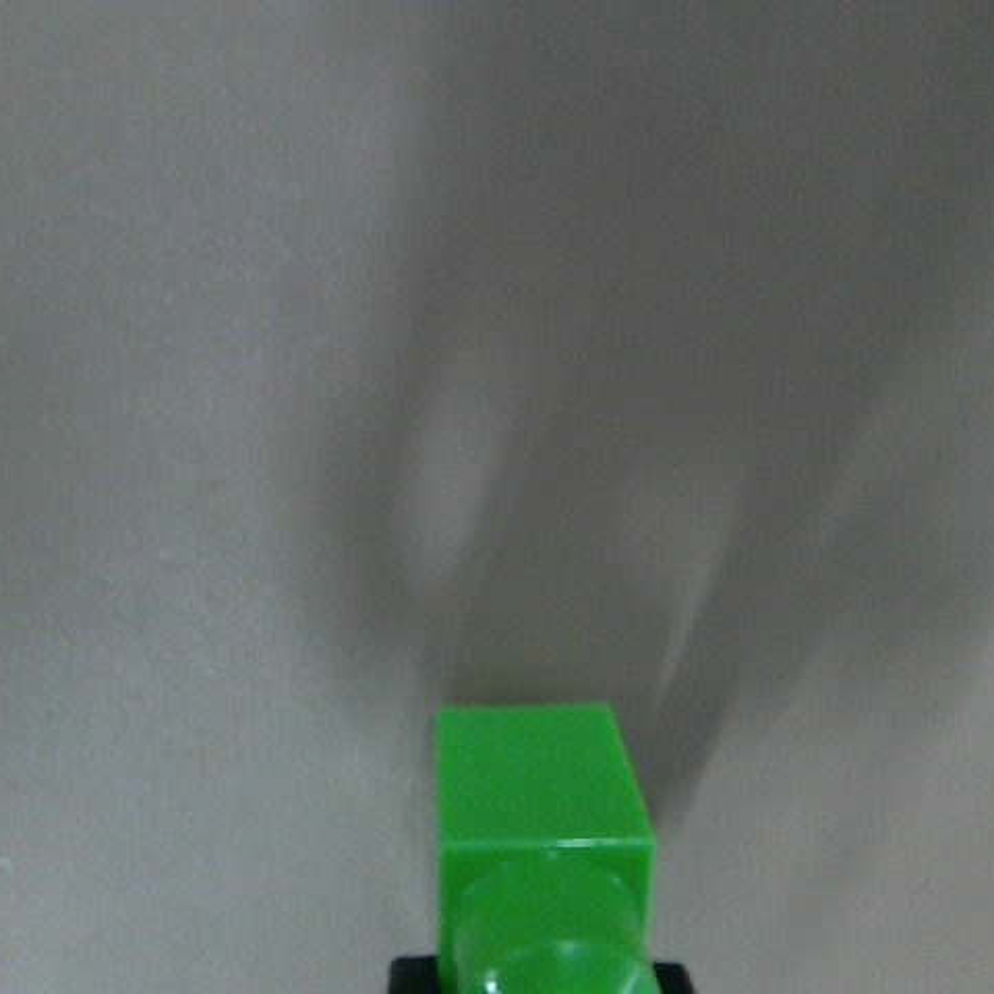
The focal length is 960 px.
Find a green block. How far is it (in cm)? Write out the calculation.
Position in the image: (547, 839)
Opposite edges: (440, 850), (654, 848)
Apparent size = √((654 − 440)² + (850 − 848)²) = 214 px
Real size ≈ 2.9 cm
Depth = focal length × real size ÷ apparent size = 960 × 2.9 ÷ 214 = 13.0 cm
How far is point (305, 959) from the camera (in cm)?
18.8
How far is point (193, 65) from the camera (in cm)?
13.8
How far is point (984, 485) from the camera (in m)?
0.166
